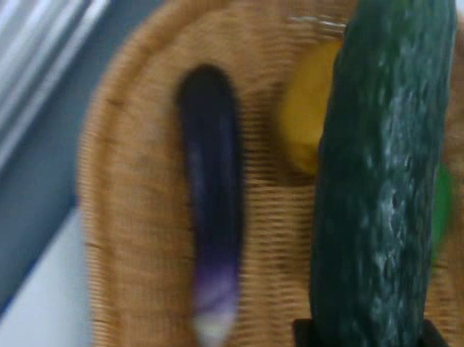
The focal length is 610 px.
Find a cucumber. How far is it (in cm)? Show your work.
Location: (381, 141)
Endpoints: (315, 212), (431, 223)
Span in the image = sqrt((431 - 315)^2 + (223 - 212)^2) = 117 px
Actual span ≈ 3.0 cm
Distance = focal length * actual span / span in the image = 610 * 3.0 / 117 = 15.6 cm
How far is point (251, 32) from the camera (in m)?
0.421
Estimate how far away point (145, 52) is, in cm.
39.9
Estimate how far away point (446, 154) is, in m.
0.401
